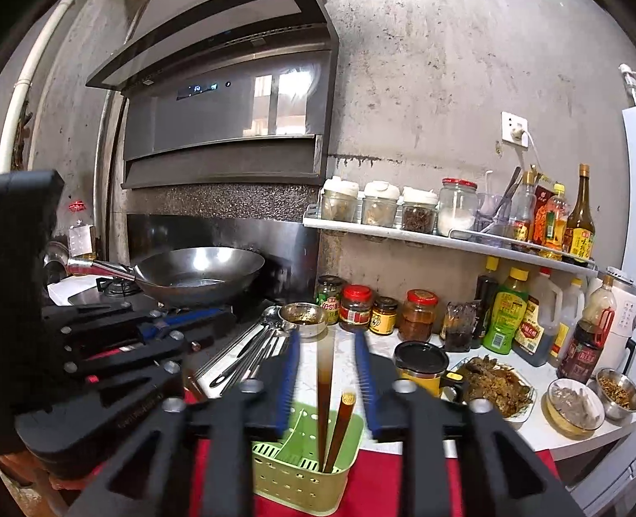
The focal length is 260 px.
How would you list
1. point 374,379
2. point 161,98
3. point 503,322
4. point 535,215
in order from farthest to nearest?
point 161,98
point 503,322
point 535,215
point 374,379

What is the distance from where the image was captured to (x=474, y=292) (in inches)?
23.91

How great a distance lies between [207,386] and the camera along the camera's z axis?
406 millimetres

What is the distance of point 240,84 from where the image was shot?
0.61 m

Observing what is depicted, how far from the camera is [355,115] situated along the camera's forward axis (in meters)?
0.61

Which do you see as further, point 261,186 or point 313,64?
point 261,186

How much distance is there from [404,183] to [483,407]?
629mm

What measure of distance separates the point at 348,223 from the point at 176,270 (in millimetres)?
527

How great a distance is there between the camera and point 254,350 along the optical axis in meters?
0.54

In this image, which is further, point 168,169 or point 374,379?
point 168,169

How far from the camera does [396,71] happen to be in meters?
0.54

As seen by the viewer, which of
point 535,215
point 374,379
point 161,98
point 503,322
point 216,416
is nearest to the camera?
point 216,416

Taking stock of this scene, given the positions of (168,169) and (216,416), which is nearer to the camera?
(216,416)

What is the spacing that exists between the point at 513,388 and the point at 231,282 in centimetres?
64.9

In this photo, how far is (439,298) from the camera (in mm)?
644

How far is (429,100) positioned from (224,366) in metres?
0.81

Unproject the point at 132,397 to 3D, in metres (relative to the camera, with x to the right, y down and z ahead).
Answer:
(-0.069, 0.049, 0.065)

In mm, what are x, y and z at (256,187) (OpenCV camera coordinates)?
(-184, -212, 733)

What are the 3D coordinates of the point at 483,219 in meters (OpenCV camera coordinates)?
(0.375, -0.095, 0.492)

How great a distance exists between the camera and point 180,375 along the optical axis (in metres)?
0.09

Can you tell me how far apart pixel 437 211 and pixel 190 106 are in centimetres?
81.8

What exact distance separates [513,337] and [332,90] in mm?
846

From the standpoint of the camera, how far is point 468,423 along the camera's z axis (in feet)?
0.19
